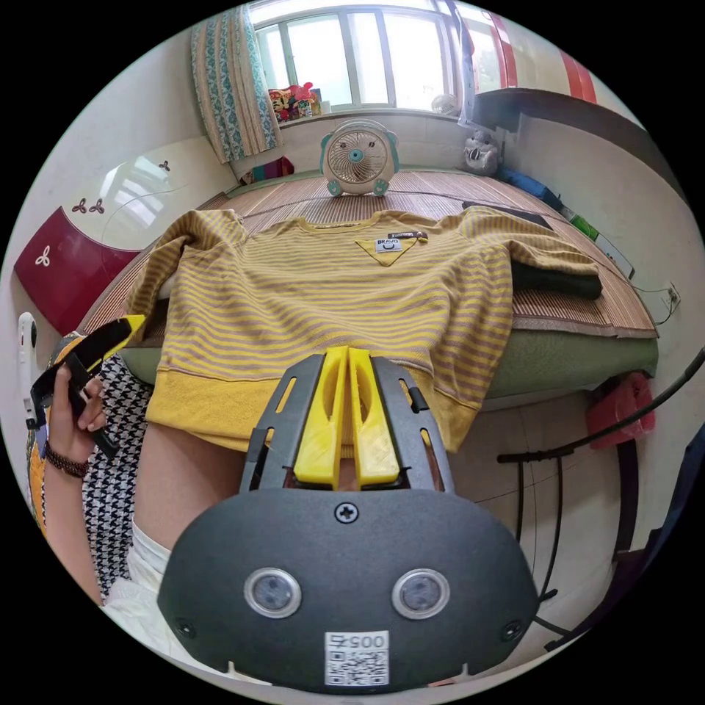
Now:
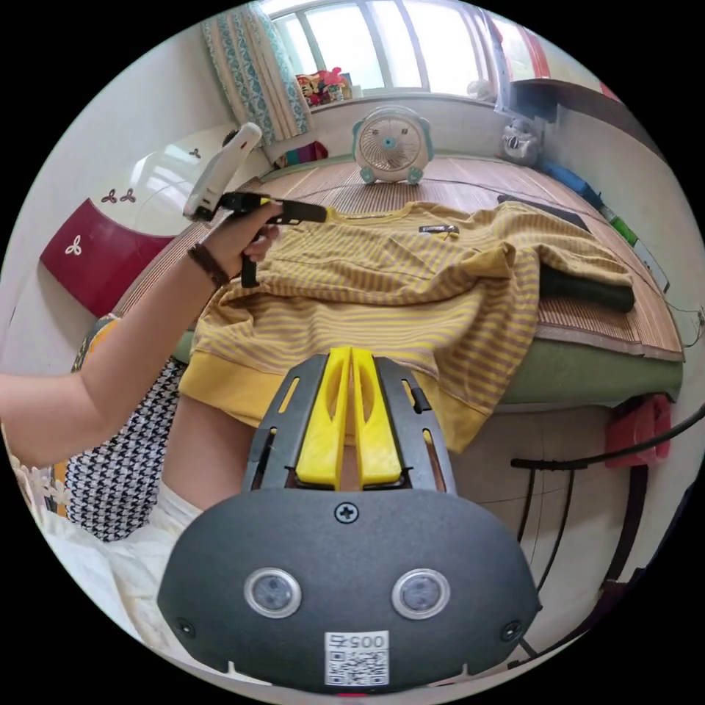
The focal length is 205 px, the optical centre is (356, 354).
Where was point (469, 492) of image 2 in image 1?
[464, 491]
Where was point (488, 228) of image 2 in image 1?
[456, 230]
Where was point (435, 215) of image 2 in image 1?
[403, 223]
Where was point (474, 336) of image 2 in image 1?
[455, 332]
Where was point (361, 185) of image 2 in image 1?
[328, 198]
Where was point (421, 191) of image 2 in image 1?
[388, 202]
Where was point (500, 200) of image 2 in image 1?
[465, 205]
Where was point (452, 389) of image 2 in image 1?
[442, 386]
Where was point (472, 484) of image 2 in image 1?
[463, 484]
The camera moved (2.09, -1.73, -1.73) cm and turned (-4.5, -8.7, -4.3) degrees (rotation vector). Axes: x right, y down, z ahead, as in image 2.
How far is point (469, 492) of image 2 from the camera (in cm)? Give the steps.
Same point in image 1: (464, 491)
Lens distortion: too large to triangulate
Depth ≈ 61.2 cm
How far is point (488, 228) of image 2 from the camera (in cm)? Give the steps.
Same point in image 1: (456, 230)
Lens distortion: too large to triangulate
Depth ≈ 38.6 cm
